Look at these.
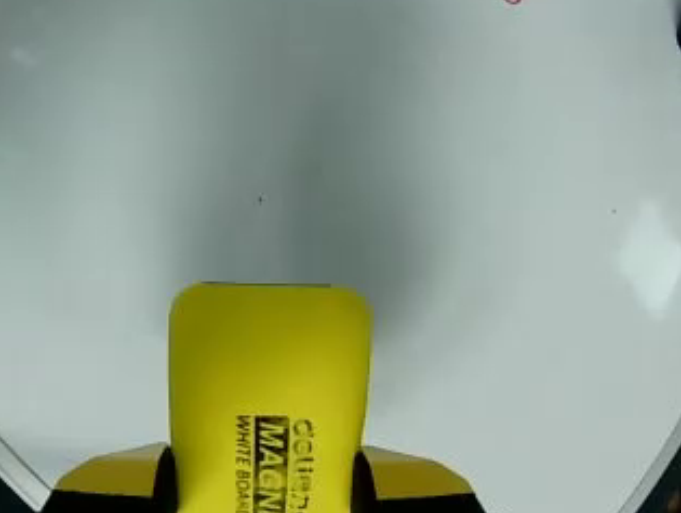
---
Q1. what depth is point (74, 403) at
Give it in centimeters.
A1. ~15.9 centimetres

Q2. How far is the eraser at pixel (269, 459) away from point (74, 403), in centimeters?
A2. ~11.3 centimetres

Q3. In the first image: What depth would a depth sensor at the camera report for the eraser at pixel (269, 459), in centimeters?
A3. ~9.7 centimetres

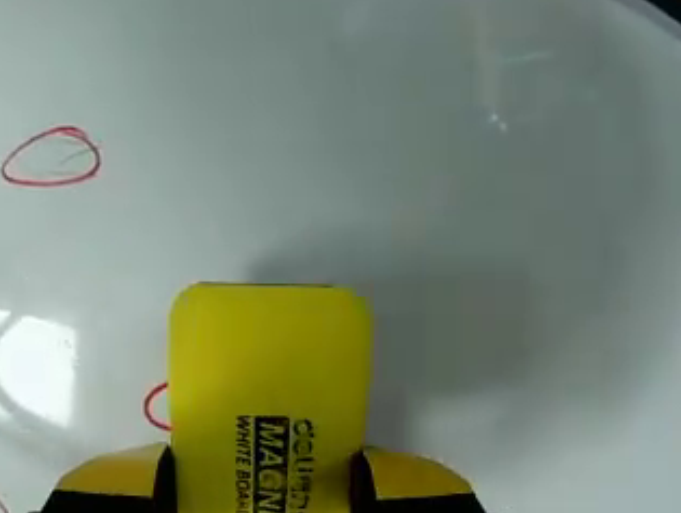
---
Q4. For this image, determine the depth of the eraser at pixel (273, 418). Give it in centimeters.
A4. ~10.1 centimetres

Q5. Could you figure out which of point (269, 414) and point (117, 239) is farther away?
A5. point (117, 239)

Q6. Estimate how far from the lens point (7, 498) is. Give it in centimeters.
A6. ~13.3 centimetres

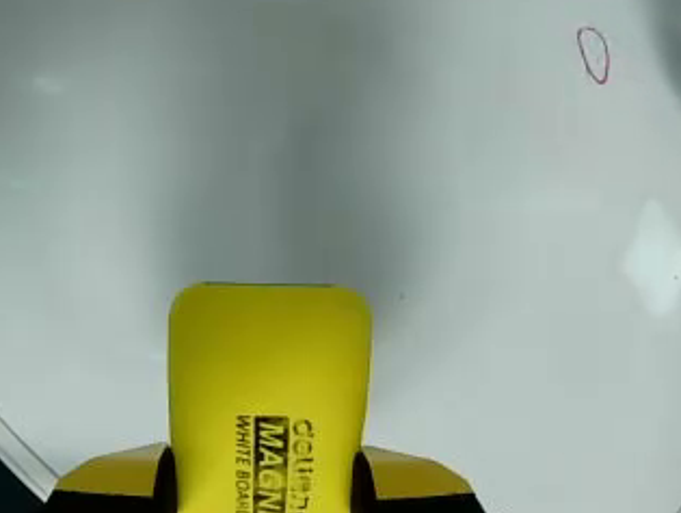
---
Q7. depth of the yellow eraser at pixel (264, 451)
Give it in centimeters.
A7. ~10.0 centimetres

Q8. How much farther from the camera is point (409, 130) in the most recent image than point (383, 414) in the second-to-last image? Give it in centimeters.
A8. 3.1 centimetres

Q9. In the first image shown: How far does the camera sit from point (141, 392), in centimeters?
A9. ~16.4 centimetres

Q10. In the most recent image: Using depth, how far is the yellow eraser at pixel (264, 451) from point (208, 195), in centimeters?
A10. ~11.0 centimetres

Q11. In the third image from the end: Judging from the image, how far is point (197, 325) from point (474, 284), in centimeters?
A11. ~12.8 centimetres

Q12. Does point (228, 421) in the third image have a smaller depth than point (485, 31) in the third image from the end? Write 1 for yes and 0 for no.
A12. 1

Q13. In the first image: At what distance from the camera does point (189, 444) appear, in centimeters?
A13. ~9.4 centimetres

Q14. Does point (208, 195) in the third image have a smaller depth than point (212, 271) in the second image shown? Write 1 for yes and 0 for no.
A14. 0

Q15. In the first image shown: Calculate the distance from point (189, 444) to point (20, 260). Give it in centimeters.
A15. ~12.6 centimetres

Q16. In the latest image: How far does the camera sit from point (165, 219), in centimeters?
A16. ~17.2 centimetres

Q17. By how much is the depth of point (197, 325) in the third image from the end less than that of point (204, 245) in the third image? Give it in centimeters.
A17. 7.5 centimetres

